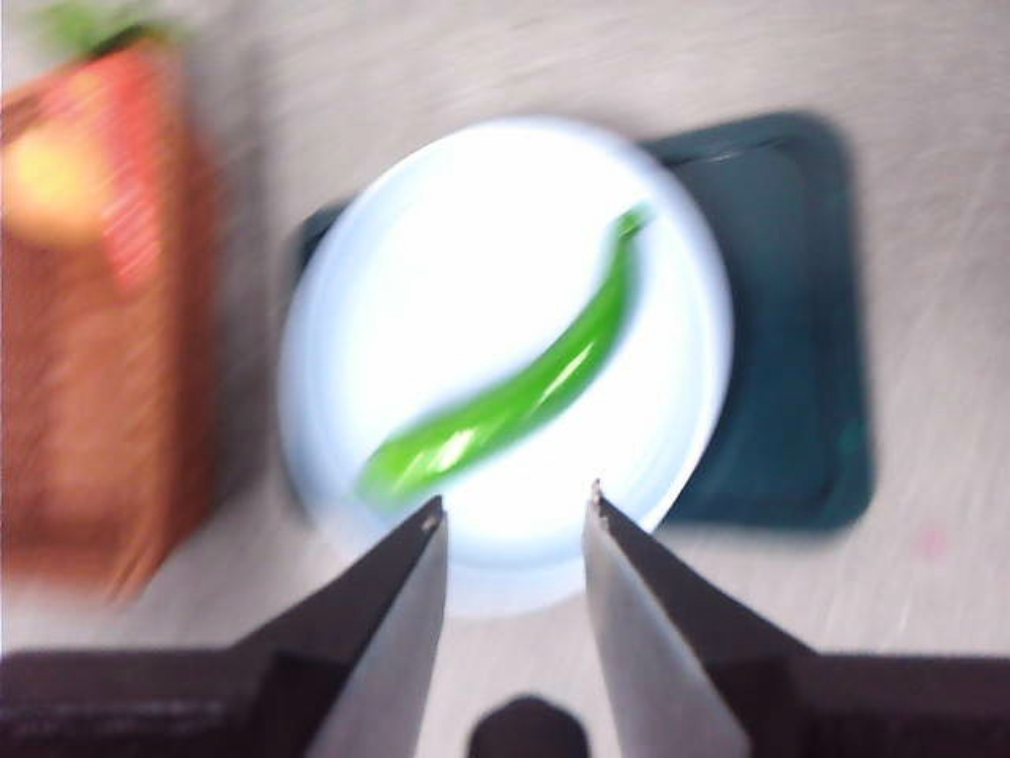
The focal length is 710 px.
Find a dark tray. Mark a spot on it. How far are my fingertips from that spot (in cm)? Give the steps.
Where the fingertips would meet: at (516, 514), depth ≈ 13.4 cm
Dark tray: at (783, 465), depth ≈ 25.9 cm
Forward = object depth - fingertip depth = 25.9 - 13.4 = 12.5 cm
Right of the fingertips ≈ 9.7 cm
Down from the fingertips ≈ 0.6 cm
Distance = √(forward² + right² + down²) = √(12.5² + 9.7² + 0.6²) = 15.8 cm
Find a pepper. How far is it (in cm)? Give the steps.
Pixel: (464, 433)
Opposite edges: (386, 510), (636, 271)
Size in pixels = √((636 - 386)² + (510 - 271)²) = 346 px
True size ≈ 14.9 cm
Distance from the camera = focal length · true size / size in pixels = 710 · 14.9 / 346 = 30.6 cm
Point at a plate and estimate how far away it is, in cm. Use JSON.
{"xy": [467, 256], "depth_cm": 32.3}
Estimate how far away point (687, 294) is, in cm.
26.5
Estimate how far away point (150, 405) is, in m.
0.32
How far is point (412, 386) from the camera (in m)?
0.33
